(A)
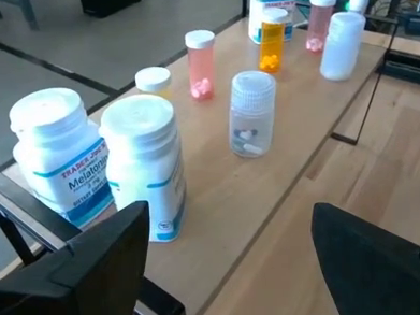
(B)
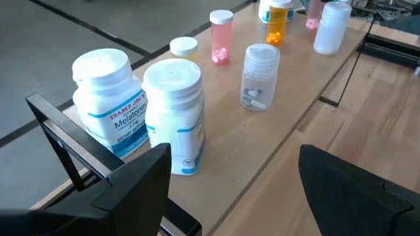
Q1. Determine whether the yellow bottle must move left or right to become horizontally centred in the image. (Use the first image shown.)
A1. left

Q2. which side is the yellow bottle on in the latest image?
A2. right

